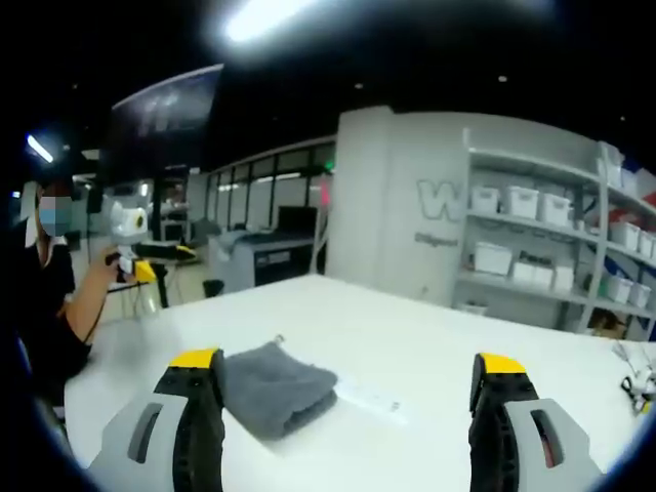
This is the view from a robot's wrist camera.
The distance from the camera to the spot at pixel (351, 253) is 2.89 metres.
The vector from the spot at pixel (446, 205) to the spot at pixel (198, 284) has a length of 3.53 metres.
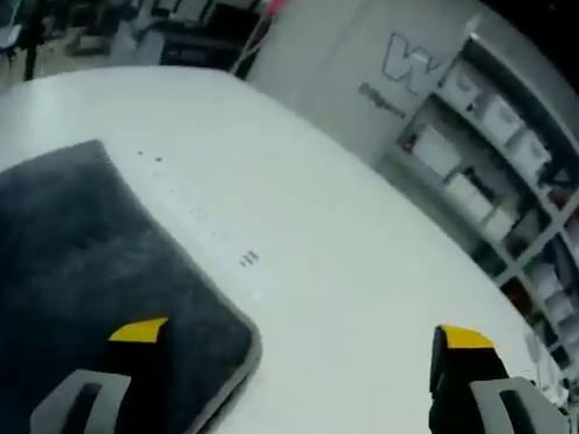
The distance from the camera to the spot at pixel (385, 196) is 0.62 metres.
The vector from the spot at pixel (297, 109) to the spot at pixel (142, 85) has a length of 2.11 metres.
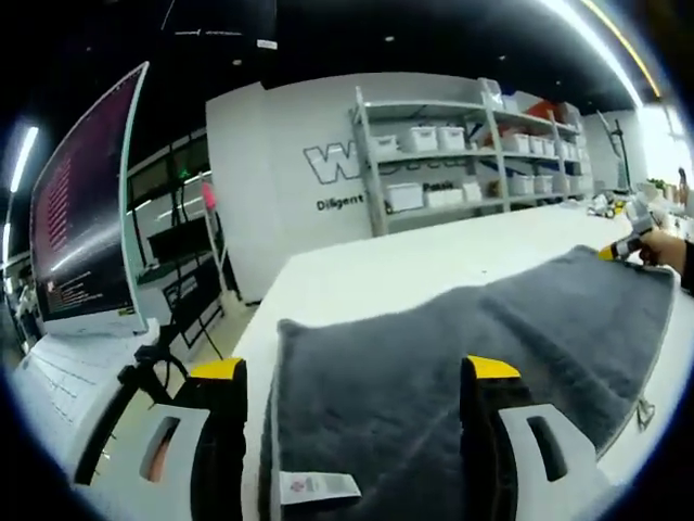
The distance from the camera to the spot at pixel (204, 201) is 1.98 metres.
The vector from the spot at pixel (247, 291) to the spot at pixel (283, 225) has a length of 0.85 metres.
